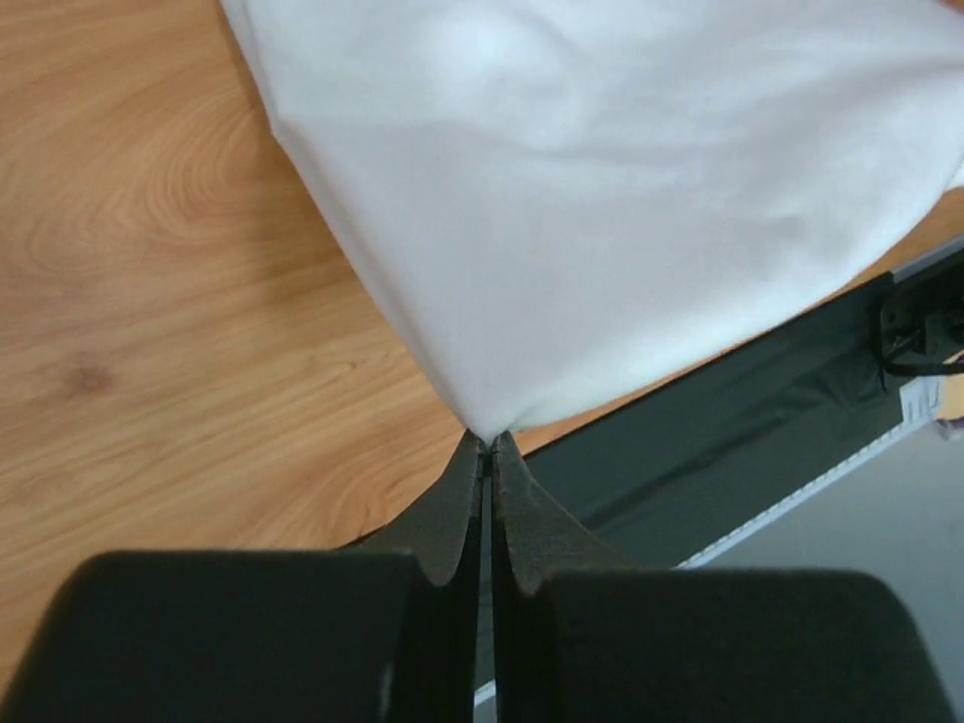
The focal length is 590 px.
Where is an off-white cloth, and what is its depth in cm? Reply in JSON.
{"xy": [577, 195], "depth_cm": 19.4}
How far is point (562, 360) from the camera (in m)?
0.152
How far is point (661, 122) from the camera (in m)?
0.215
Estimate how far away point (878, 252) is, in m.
0.193
